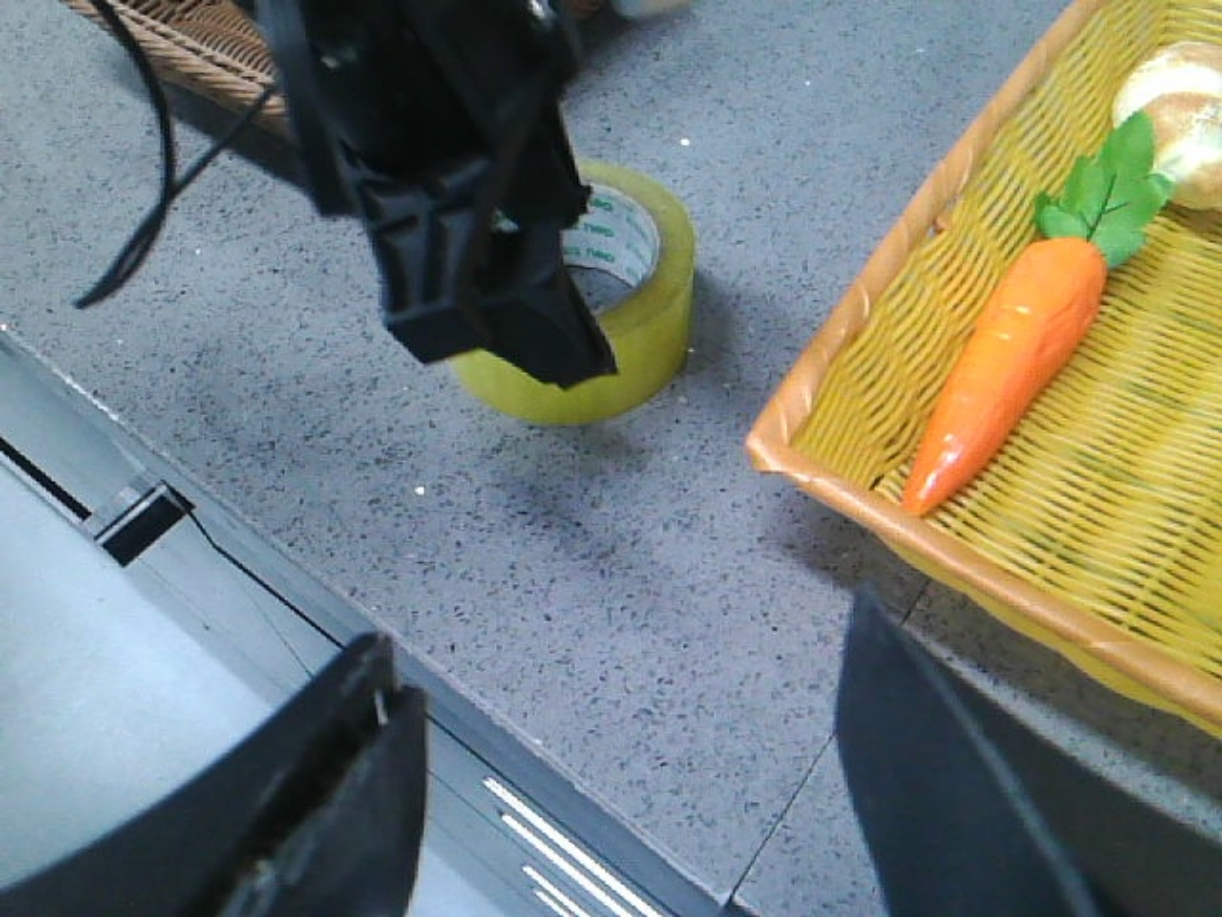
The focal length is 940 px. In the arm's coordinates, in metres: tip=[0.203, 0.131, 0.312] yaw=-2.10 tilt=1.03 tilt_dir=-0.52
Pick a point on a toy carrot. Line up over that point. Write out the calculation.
Toy carrot: pixel (1037, 316)
Where the gripper would land: below the picture
Error right in the picture ≈ 0.157 m
Error up in the picture ≈ 0.211 m
Picture right, in the arm's axes = (cos(yaw), sin(yaw)) = (cos(-2.10), sin(-2.10)) = (-0.505, -0.863)
Picture up, in the arm's axes = (-sin(yaw), cos(yaw)) = (0.863, -0.505)
Move = error right × picture right + error up × picture up = 0.157 × (-0.505, -0.863) + 0.211 × (0.863, -0.505) = (0.103, -0.242) m
Target = tip + move = (0.203, 0.131) + (0.103, -0.242) = (0.306, -0.111) m
Distance to move = √(0.103² + (-0.242)²) = 0.263 m
Lined up before moving (within 0.02 m)? 0.263 ≥ 0.02, so no
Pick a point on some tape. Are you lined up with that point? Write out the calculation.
Tape: pixel (634, 234)
Where the gripper would land: below the picture
Error right in the picture ≈ 0.005 m
Error up in the picture ≈ 0.272 m
Picture right, in the arm's axes = (cos(yaw), sin(yaw)) = (cos(-2.10), sin(-2.10)) = (-0.505, -0.863)
Picture up, in the arm's axes = (-sin(yaw), cos(yaw)) = (0.863, -0.505)
Move = error right × picture right + error up × picture up = 0.005 × (-0.505, -0.863) + 0.272 × (0.863, -0.505) = (0.232, -0.142) m
Target = tip + move = (0.203, 0.131) + (0.232, -0.142) = (0.435, -0.011) m
Distance to move = √(0.232² + (-0.142)²) = 0.272 m
Lined up (within 0.02 m)? 0.272 ≥ 0.02, so no
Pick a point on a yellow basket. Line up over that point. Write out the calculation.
Yellow basket: pixel (1083, 539)
Where the gripper would land: below the picture
Error right in the picture ≈ 0.164 m
Error up in the picture ≈ 0.135 m
Picture right, in the arm's axes = (cos(yaw), sin(yaw)) = (cos(-2.10), sin(-2.10)) = (-0.505, -0.863)
Picture up, in the arm's axes = (-sin(yaw), cos(yaw)) = (0.863, -0.505)
Move = error right × picture right + error up × picture up = 0.164 × (-0.505, -0.863) + 0.135 × (0.863, -0.505) = (0.034, -0.210) m
Target = tip + move = (0.203, 0.131) + (0.034, -0.210) = (0.237, -0.079) m
Distance to move = √(0.034² + (-0.210)²) = 0.213 m
Lined up before moving (within 0.02 m)? 0.213 ≥ 0.02, so no
